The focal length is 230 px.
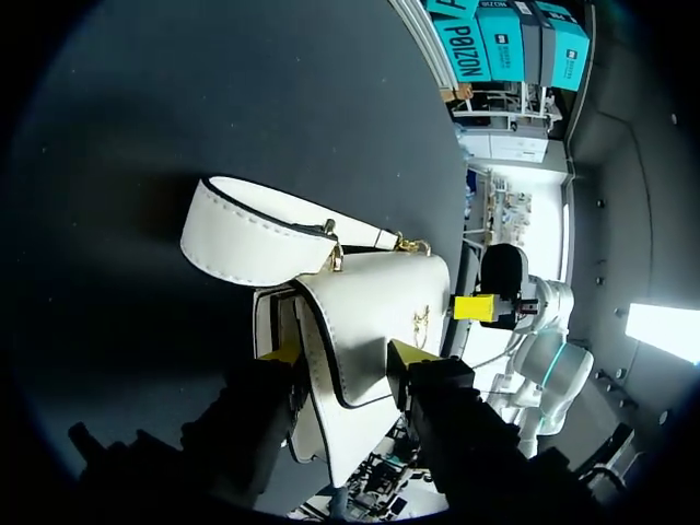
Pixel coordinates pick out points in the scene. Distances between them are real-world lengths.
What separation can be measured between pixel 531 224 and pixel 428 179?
5289 millimetres

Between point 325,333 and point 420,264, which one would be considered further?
point 420,264

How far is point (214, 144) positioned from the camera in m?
0.077

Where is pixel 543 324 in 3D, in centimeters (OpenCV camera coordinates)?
(30.5, 10.1, 26.0)

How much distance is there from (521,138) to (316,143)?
4460 millimetres

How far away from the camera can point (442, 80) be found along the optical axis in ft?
2.143

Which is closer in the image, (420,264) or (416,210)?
(420,264)

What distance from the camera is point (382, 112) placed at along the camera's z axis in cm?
18.3

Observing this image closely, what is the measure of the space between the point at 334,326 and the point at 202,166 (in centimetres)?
8.6

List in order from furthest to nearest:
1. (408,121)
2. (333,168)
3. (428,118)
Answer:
(428,118), (408,121), (333,168)

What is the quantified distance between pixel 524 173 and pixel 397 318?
5.421m

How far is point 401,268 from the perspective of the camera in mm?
157

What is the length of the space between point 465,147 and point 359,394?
15.308 feet

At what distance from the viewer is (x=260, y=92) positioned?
88 mm

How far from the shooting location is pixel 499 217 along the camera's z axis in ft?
13.974

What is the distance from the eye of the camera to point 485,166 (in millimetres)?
3940

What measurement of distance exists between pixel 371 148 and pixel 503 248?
21.8 cm

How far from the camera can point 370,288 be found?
0.386 ft

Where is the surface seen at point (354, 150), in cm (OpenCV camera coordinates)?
(0.4, -8.1, 15.8)

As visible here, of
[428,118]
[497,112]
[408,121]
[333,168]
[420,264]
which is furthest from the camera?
[497,112]

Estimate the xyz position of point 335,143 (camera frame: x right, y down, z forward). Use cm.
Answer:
(-1.0, -7.7, 14.0)

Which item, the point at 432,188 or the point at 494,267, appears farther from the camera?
the point at 432,188

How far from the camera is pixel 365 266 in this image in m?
0.132
